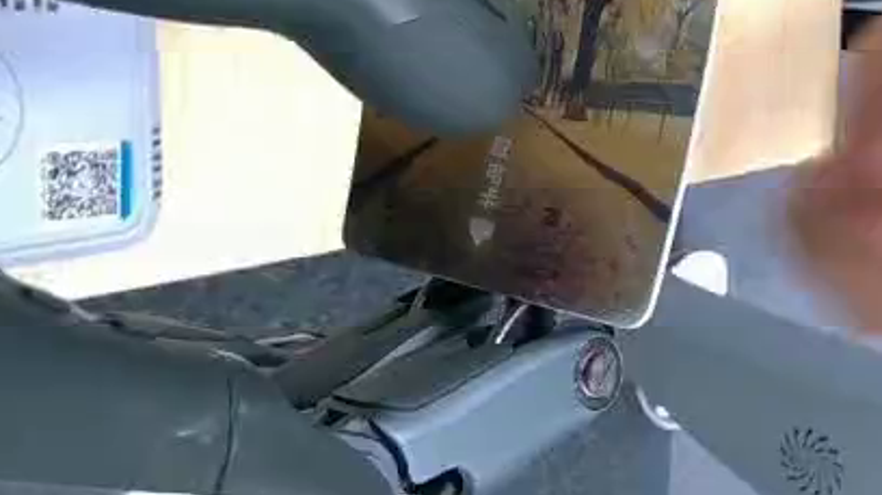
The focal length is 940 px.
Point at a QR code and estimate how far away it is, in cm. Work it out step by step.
Location: (83, 174)
Endpoints: (79, 150), (83, 219)
Size in the image = sqrt((83 - 79)**2 + (219 - 150)**2) = 69 px
Actual size ~ 1.9 cm
Depth = focal length * actual size / size in the image = 940 * 1.9 / 69 = 25.9 cm
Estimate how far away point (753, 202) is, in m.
2.019
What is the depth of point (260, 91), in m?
0.318
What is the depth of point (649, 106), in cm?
11.4
